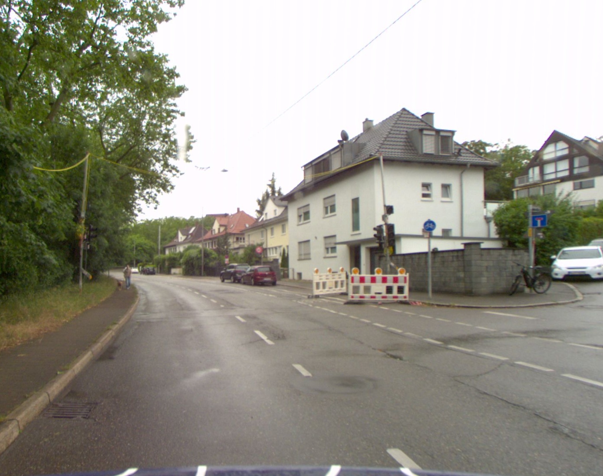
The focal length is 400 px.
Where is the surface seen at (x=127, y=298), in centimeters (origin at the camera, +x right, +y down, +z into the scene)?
(-816, 281, 1710)

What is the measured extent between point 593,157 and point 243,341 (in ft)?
207

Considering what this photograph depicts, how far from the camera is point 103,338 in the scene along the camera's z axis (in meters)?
7.67

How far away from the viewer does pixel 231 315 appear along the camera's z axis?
496 inches

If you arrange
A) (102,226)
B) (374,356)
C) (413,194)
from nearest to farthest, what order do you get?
(374,356)
(102,226)
(413,194)

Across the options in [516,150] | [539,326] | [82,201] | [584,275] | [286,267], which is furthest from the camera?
[516,150]

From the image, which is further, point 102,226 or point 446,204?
point 446,204

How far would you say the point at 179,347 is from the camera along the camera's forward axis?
753 cm

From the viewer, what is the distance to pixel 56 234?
10959 mm

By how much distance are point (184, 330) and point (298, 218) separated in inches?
1040

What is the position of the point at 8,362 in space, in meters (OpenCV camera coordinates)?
(-4.75, 2.02, 5.39)

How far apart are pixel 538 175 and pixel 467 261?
54.9 metres

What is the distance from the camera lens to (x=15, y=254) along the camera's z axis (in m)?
8.79

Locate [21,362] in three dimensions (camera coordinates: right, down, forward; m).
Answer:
(-4.53, 2.02, 5.42)

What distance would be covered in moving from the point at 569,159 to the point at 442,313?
57.3 m

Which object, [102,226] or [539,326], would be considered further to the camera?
[102,226]

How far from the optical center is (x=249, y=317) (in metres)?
12.2

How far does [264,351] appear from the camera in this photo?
297 inches

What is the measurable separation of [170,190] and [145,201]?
315 centimetres

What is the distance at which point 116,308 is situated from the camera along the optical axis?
13.1 m

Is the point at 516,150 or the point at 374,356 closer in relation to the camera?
the point at 374,356

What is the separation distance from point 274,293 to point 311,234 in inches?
491

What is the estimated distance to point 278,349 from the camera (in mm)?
7808
